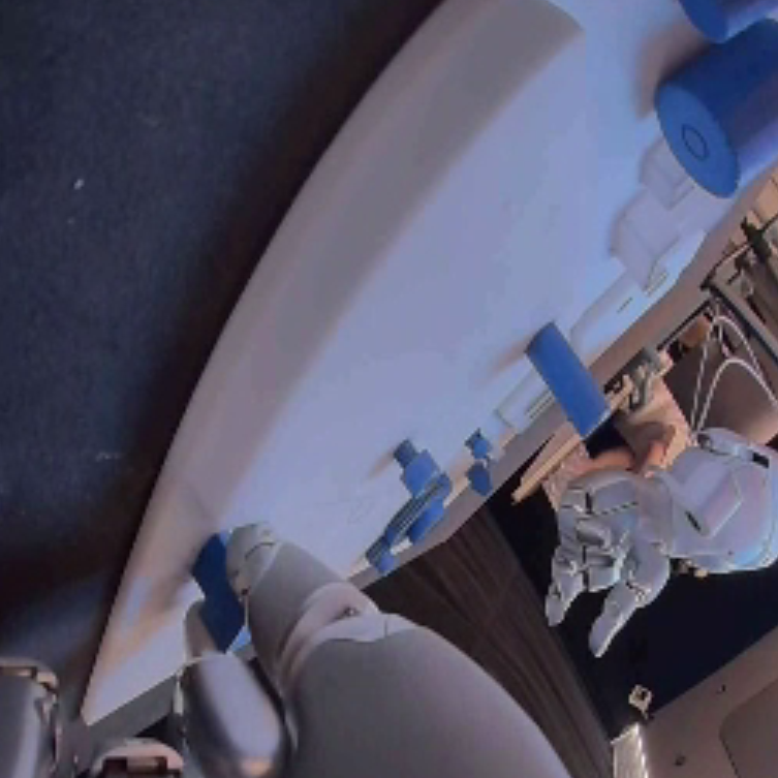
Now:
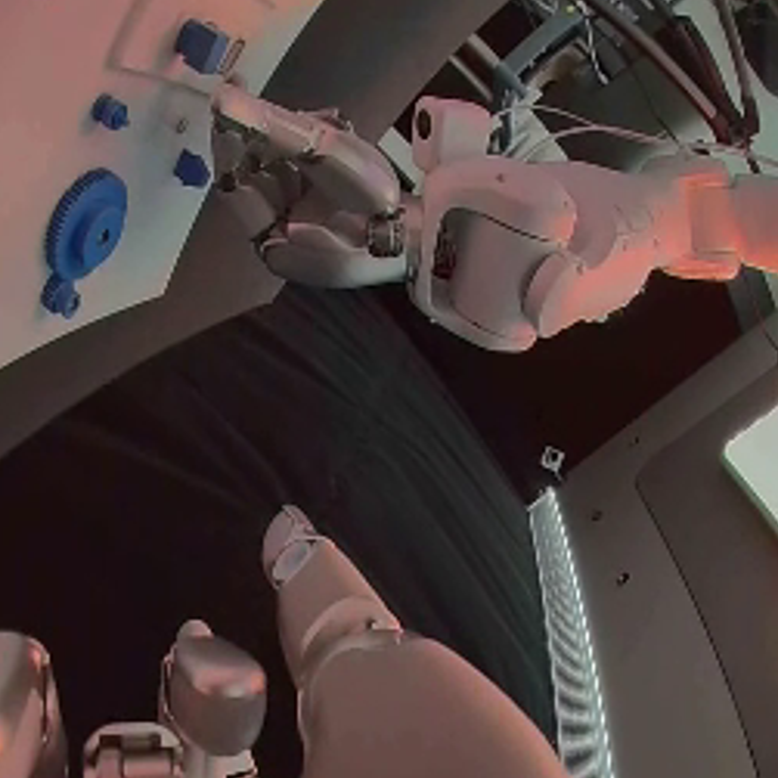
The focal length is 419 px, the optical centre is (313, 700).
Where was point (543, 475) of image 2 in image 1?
[631, 712]
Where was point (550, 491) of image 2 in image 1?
[634, 728]
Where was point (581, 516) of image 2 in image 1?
[664, 759]
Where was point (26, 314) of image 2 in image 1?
[352, 563]
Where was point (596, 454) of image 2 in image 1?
[683, 697]
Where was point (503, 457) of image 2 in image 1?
[595, 691]
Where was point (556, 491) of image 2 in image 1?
[641, 729]
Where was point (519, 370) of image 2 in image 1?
hidden
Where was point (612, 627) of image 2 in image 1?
out of view
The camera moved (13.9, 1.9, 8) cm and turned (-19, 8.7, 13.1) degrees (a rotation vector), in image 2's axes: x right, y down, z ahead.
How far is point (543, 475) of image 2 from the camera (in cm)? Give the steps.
In image 1: (631, 712)
Lens distortion: too large to triangulate
Depth by eye ≈ 268.5 cm
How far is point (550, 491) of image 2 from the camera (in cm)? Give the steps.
In image 1: (634, 728)
Lens distortion: too large to triangulate
Depth by eye ≈ 272.1 cm
